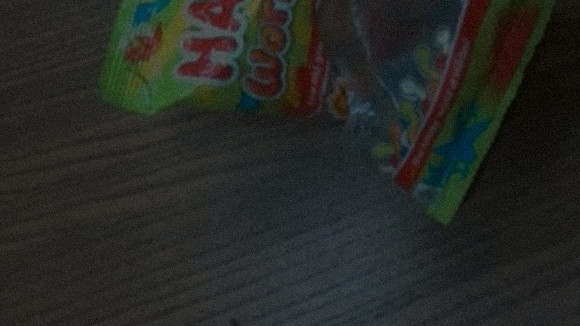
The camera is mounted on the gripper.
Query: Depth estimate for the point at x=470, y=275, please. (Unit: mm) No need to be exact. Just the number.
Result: 323
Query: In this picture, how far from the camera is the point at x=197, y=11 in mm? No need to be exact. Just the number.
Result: 277
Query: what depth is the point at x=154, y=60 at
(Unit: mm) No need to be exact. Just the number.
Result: 277
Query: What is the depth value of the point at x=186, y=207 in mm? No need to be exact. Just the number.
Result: 350
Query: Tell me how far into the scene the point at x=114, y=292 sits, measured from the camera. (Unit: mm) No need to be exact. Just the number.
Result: 353
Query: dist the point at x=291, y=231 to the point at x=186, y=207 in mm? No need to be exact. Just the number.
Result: 55
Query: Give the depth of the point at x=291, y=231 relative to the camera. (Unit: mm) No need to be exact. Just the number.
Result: 340
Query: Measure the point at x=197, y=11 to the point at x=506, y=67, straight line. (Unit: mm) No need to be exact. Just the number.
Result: 125
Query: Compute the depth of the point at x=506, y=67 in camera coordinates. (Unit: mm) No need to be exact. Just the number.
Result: 281
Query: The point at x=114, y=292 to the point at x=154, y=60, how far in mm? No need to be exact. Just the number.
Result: 137
